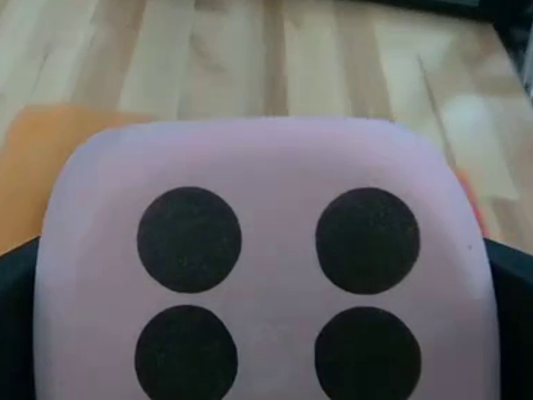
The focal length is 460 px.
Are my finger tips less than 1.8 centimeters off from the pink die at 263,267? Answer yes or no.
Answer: no
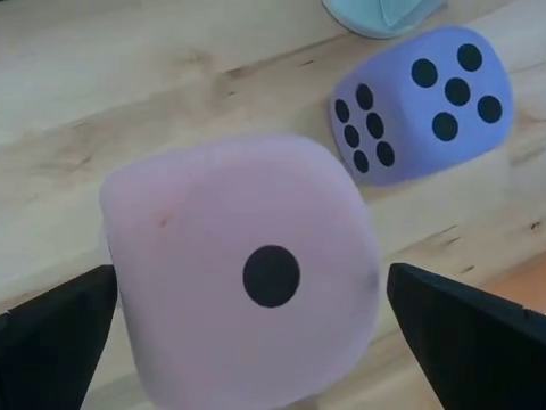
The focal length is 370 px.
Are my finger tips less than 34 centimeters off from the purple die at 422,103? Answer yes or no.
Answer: yes
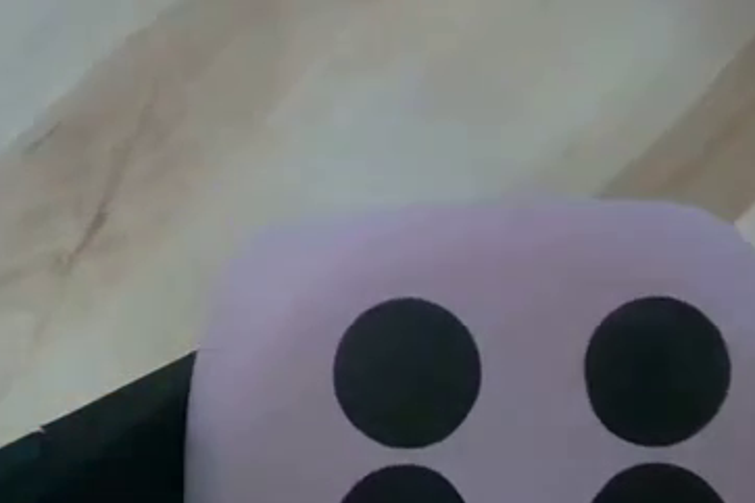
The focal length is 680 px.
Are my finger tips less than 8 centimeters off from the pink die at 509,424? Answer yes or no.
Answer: yes
